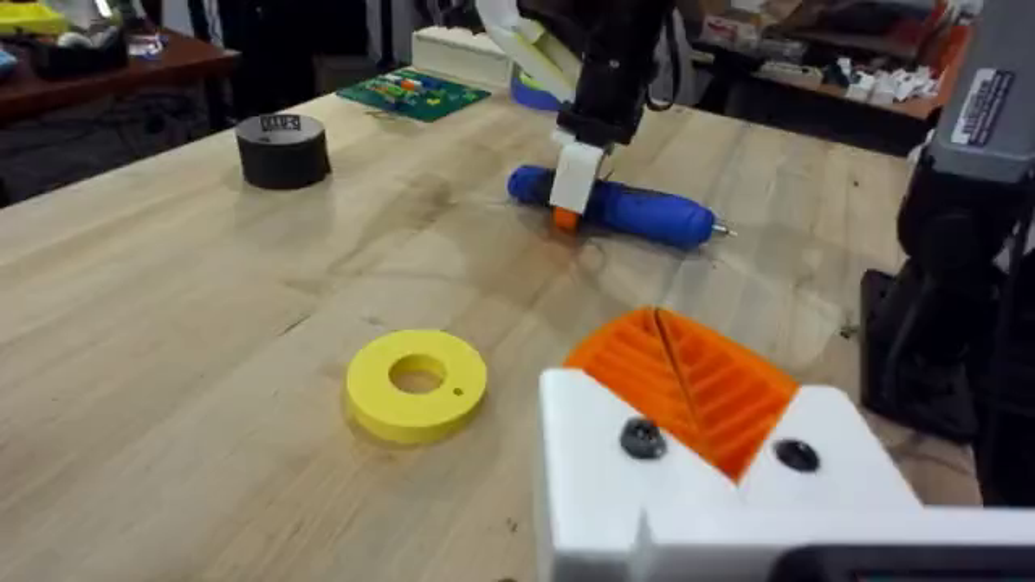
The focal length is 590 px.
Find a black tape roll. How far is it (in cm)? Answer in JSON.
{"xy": [282, 139], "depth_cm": 57.2}
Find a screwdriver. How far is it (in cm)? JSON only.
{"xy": [652, 215], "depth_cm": 54.6}
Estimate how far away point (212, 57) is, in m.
1.217
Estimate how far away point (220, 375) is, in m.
0.375
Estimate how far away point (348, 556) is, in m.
0.287
